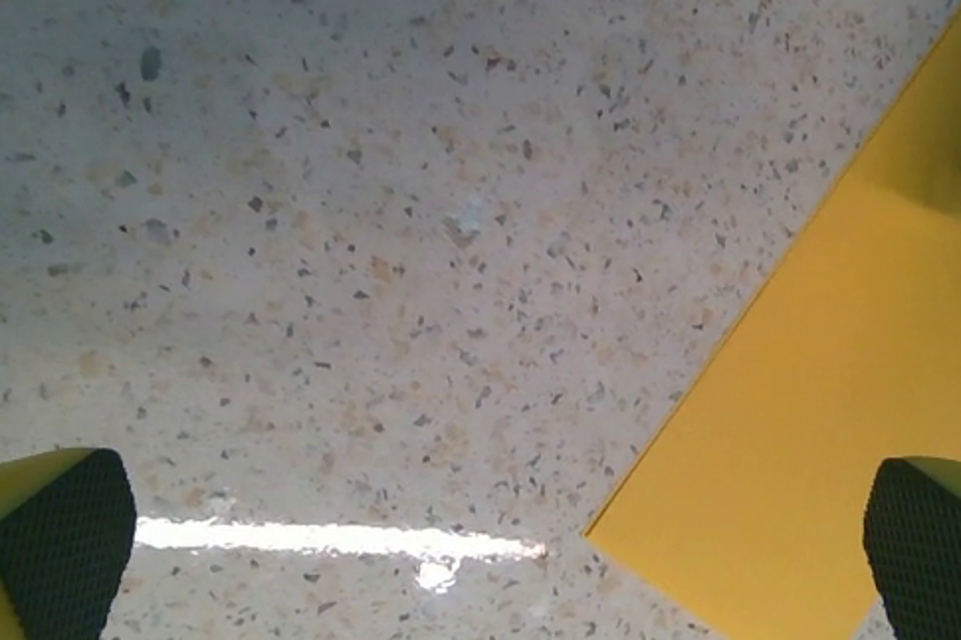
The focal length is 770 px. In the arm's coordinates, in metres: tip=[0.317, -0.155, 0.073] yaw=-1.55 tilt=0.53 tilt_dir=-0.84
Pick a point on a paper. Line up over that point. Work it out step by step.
Paper: pixel (847, 389)
Going straight down, the gripper lands at: (371, 343)
Offset right in the picture ≈ 0.125 m
Offset up in the picture ≈ -0.029 m
Picture right, in the arm's axes = (cos(yaw), sin(yaw)) = (cos(-1.55), sin(-1.55)) = (0.021, -1.000)
Picture up, in the arm's axes = (-sin(yaw), cos(yaw)) = (1.000, 0.021)
Move = offset right · picture right + offset up · picture up = 0.125 · (0.021, -1.000) + (-0.029) · (1.000, 0.021) = (-0.026, -0.126) m
Target = tip + move = (0.317, -0.155) + (-0.026, -0.126) = (0.291, -0.281) m
Distance to move = √((-0.026)² + (-0.126)²) = 0.129 m
Lined up to begin with (within 0.02 m)? 0.129 ≥ 0.02, so no
